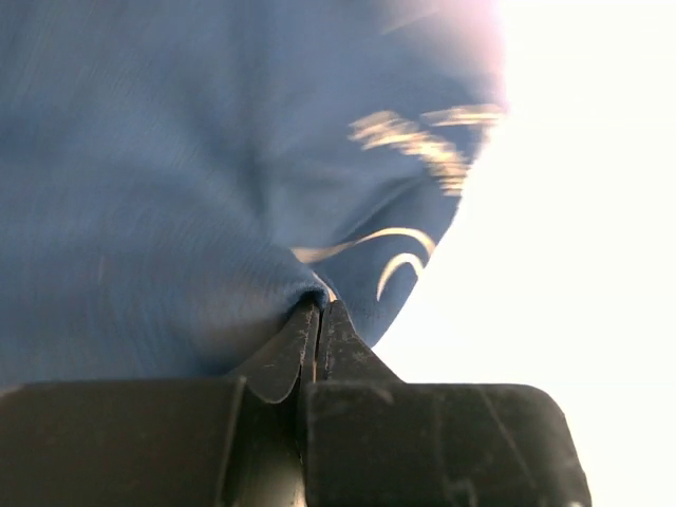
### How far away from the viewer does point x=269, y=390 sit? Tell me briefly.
Its depth is about 0.070 m.

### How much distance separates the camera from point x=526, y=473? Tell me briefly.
Roughly 0.029 m.

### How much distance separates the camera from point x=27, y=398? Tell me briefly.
0.033 m, roughly.

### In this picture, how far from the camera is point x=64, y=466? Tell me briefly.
0.030 m, roughly.

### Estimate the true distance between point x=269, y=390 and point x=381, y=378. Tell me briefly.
Close to 0.023 m.

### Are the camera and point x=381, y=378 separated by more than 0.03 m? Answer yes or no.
yes

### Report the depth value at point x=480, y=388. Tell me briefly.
Around 0.034 m.

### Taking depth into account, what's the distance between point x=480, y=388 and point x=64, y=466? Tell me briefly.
Roughly 0.032 m in a straight line.

